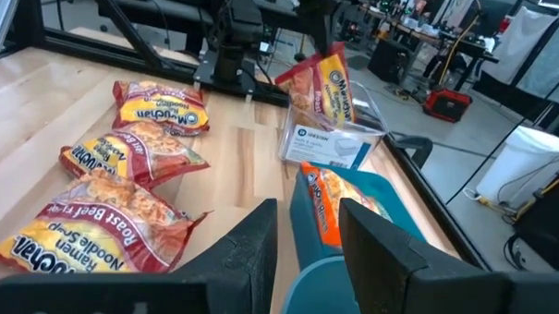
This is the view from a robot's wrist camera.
**For the log: distance between the surface at (x=528, y=68) and the surface at (x=536, y=114)?
(1) 3.3m
(2) 0.7m
(3) 1.5m**
2

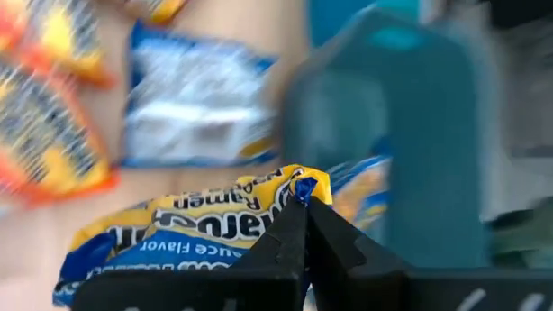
**For the log: distance between the surface at (x=481, y=182) and the surface at (x=547, y=169)?
(1) 6.6m
(2) 2.5m
(3) 10.7m
(4) 4.0m**
2

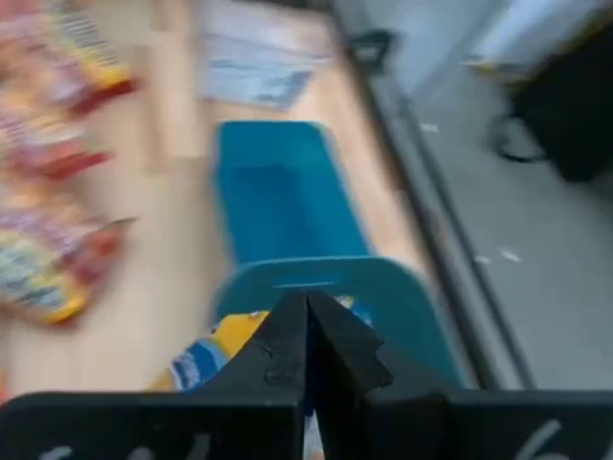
**For the log: distance between the surface at (x=310, y=84) and the surface at (x=588, y=217)?
(1) 2.1m
(2) 1.1m
(3) 0.6m**
1

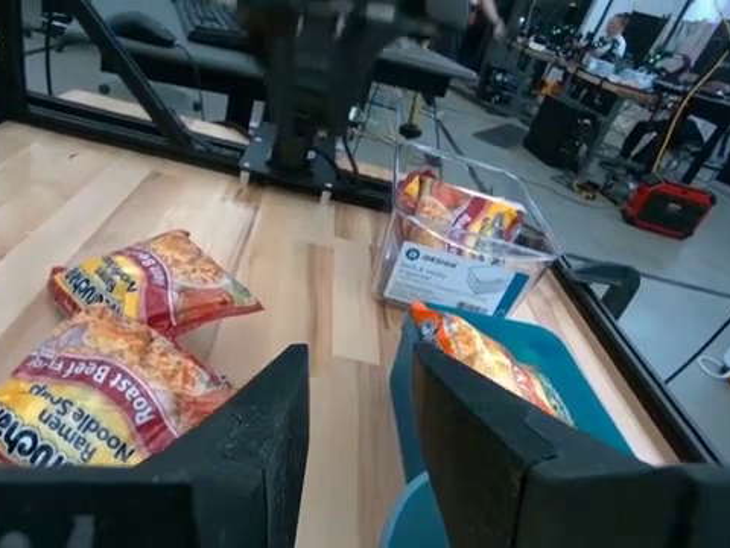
**For the log: distance between the surface at (x=294, y=84) and the surface at (x=277, y=500)?
(1) 0.2m
(2) 0.3m
(3) 0.5m
(4) 0.4m**
2

